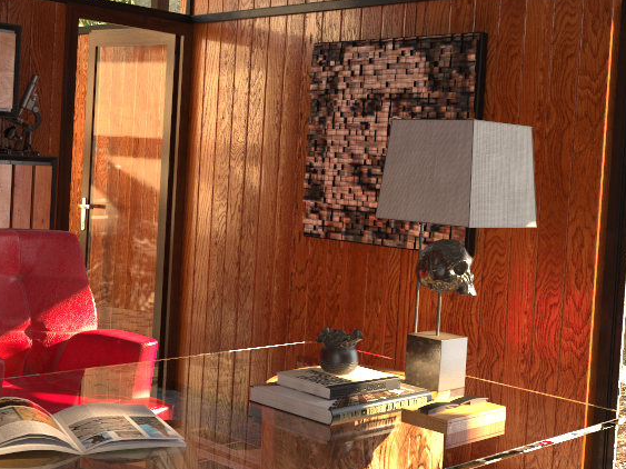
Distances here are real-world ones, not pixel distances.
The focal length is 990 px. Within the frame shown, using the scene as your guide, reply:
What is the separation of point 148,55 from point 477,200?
313 centimetres

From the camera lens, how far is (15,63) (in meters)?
4.10

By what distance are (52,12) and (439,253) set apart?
2.63 meters

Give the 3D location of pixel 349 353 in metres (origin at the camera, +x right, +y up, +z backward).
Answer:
(0.09, -0.30, -2.48)

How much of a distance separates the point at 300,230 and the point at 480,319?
3.46 ft

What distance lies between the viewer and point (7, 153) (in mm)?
4180

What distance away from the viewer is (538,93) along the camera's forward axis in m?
3.66

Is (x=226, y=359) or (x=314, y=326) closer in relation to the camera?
(x=226, y=359)

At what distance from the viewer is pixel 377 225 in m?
4.12

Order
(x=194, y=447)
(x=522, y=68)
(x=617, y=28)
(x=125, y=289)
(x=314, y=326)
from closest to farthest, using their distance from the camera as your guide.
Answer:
(x=194, y=447) < (x=617, y=28) < (x=522, y=68) < (x=314, y=326) < (x=125, y=289)

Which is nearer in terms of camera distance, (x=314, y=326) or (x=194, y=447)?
(x=194, y=447)

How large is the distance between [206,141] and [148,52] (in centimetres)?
63

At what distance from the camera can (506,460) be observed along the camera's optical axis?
378cm

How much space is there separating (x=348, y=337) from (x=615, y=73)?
162cm

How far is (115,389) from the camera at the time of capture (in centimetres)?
249

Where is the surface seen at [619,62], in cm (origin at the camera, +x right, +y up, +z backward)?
(109, 61, -349)

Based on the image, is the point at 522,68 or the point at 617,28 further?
the point at 522,68

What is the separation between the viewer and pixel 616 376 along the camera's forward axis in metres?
3.53

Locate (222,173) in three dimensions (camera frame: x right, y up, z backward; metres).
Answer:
(-0.45, 0.30, -4.94)

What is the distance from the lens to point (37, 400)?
2.34 meters

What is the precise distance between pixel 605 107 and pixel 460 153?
117 cm

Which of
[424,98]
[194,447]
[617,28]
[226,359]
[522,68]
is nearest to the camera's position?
[194,447]

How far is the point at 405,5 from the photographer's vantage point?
161 inches
